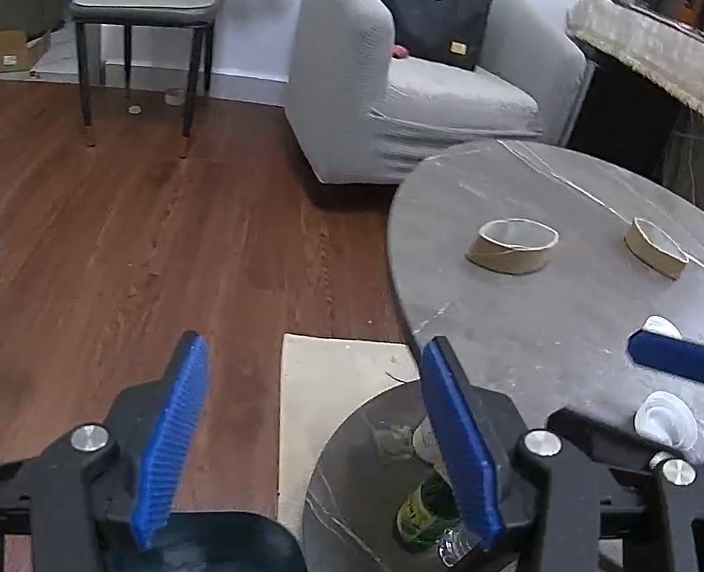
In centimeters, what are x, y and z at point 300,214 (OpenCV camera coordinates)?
(-12.6, -17.5, 120.9)

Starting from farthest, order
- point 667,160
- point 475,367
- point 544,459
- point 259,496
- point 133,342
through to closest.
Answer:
1. point 667,160
2. point 133,342
3. point 259,496
4. point 475,367
5. point 544,459

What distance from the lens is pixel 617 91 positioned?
1445mm

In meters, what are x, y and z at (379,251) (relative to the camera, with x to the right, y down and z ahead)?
(0.066, -0.080, 1.167)

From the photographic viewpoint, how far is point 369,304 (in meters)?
1.02

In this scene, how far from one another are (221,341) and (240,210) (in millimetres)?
413

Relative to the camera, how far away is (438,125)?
3.606ft

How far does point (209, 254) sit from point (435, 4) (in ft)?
3.00

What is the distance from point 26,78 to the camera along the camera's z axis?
154.0 cm

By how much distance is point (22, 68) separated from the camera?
156.4cm

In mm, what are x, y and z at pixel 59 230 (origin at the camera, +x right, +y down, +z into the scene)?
(-658, -108, 973)

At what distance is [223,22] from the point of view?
1474 millimetres

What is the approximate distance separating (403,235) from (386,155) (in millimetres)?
863

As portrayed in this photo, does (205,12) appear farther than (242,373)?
Yes

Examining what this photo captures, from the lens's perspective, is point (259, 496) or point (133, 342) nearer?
point (259, 496)

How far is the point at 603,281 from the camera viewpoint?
32.3cm

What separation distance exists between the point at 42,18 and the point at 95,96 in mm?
1031

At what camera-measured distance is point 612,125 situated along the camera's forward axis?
1.53m

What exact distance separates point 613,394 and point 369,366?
67.6 cm

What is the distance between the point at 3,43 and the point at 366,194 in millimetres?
1636

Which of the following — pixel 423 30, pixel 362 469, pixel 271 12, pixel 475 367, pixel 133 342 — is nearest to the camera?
pixel 475 367

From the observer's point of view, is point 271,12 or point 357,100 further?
point 271,12

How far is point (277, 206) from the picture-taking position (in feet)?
3.99
